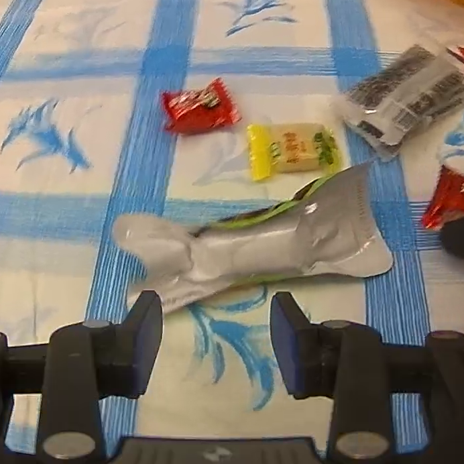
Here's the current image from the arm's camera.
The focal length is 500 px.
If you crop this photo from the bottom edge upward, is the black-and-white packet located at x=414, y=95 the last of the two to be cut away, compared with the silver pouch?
Yes.

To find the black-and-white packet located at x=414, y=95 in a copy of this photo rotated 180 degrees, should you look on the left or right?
Left.

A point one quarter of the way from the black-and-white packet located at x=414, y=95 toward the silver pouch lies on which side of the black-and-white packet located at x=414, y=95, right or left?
Left.

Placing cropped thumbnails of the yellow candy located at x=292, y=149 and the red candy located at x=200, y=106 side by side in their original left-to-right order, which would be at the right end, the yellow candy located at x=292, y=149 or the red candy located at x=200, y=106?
The yellow candy.

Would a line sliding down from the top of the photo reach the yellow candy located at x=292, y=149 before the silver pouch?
Yes.

